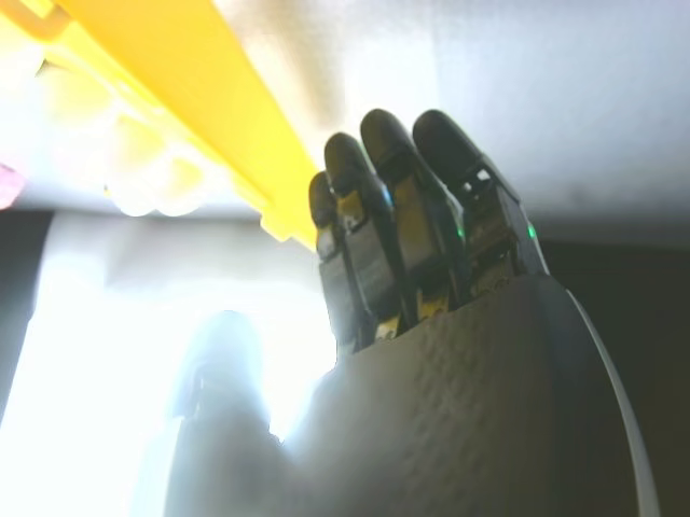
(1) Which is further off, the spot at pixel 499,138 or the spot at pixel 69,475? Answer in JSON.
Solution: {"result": "spot at pixel 69,475"}
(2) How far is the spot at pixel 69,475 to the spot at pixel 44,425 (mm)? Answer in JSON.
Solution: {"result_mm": 64}
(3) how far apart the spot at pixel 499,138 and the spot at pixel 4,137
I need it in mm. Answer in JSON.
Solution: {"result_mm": 373}
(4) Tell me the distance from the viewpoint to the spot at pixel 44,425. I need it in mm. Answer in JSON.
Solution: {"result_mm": 390}
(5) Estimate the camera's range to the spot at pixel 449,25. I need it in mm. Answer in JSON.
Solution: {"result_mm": 137}
